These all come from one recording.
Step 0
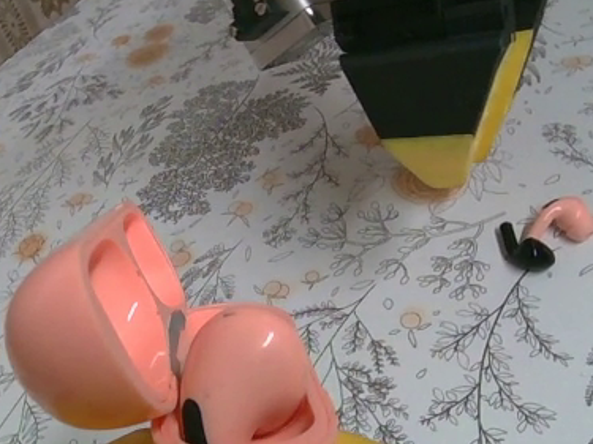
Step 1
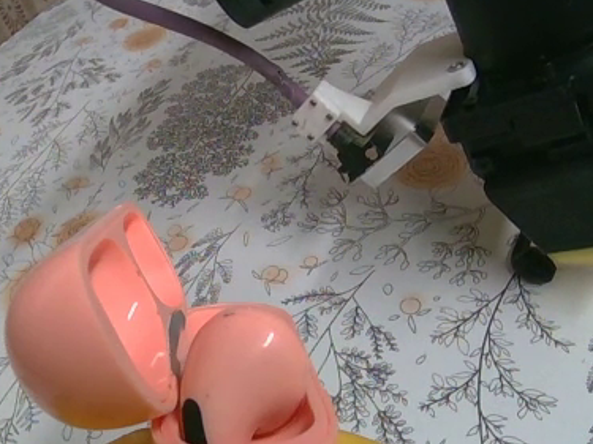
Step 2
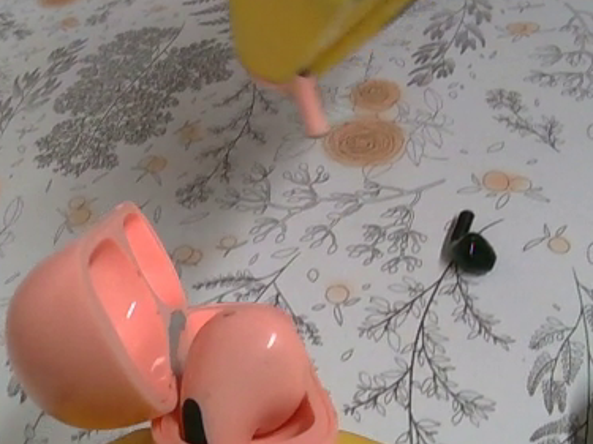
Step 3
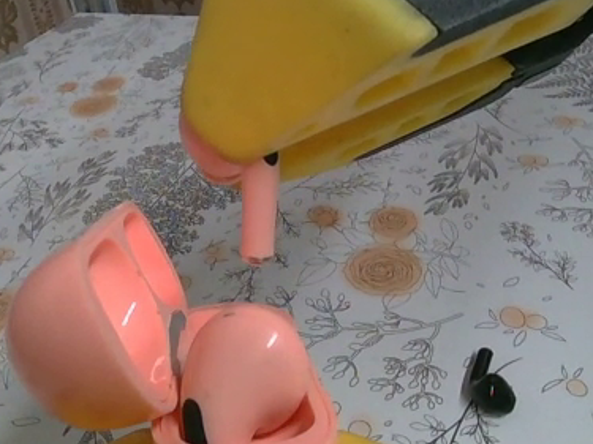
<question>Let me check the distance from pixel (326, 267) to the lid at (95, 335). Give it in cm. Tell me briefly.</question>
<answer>~27.0 cm</answer>
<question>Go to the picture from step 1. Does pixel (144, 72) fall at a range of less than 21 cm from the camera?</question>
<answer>no</answer>
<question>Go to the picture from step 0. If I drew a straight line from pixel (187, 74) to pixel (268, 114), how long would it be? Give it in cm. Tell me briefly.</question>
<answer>About 10.7 cm.</answer>
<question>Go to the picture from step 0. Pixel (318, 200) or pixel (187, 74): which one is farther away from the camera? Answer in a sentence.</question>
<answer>Pixel (187, 74) is further away.</answer>
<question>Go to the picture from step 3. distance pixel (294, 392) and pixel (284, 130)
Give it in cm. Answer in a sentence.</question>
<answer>My estimate is 4.0 cm.</answer>
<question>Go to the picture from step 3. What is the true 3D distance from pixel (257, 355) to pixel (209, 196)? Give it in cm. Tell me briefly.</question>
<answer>Approximately 32.1 cm.</answer>
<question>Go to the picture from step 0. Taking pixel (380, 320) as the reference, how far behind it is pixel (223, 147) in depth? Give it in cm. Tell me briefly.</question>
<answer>About 12.5 cm further away.</answer>
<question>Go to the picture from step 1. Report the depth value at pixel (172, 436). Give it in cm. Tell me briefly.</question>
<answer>Roughly 6.4 cm from the viewpoint.</answer>
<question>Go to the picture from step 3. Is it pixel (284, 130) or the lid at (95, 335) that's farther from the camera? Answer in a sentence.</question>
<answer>I'd go with pixel (284, 130).</answer>
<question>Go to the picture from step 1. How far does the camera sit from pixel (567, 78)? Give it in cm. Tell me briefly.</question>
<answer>Looks like 20.2 cm.</answer>
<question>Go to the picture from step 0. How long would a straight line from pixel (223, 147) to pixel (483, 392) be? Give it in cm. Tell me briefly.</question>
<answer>Around 23.2 cm.</answer>
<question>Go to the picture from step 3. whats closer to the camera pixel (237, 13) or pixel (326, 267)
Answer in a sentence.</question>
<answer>It looks like pixel (237, 13) is nearer.</answer>
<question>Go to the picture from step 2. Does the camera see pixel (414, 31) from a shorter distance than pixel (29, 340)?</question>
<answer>no</answer>
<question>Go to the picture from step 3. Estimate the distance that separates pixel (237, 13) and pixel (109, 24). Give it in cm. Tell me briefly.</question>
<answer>~63.8 cm</answer>
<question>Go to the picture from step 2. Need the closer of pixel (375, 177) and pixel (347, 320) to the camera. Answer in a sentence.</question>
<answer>Pixel (347, 320) is the nearer one.</answer>
